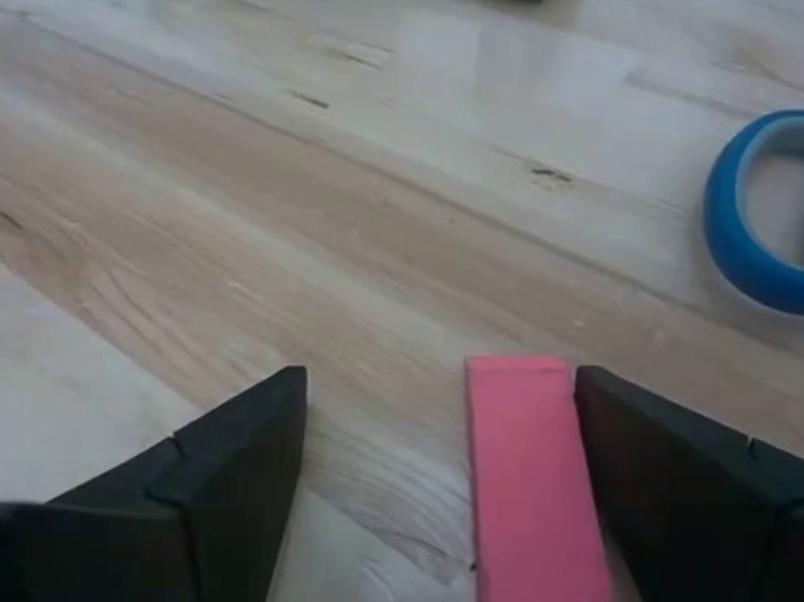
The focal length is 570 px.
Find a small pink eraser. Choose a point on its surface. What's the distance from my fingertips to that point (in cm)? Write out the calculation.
Where the fingertips would meet: at (444, 388), depth: about 10.9 cm
Small pink eraser: at (536, 531), depth: about 7.9 cm
Forward = object depth - fingertip depth = 7.9 - 10.9 = -3.0 cm
Right of the fingertips: about 1.0 cm
Down from the fingertips: about 1.5 cm
Total distance = sqrt(forward^2 + right^2 + down^2) = sqrt((-3.0)^2 + 1.0^2 + 1.5^2) = 3.5 cm
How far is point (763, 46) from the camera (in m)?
0.151
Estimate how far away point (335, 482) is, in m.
0.083
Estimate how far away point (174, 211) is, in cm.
11.4
